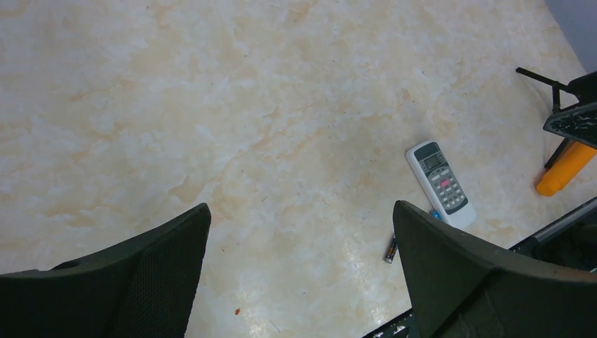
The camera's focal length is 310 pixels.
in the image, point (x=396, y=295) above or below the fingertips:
below
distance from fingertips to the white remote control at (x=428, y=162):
0.338 m
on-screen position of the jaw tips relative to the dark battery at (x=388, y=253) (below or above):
above
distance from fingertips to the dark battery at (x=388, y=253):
0.290 m
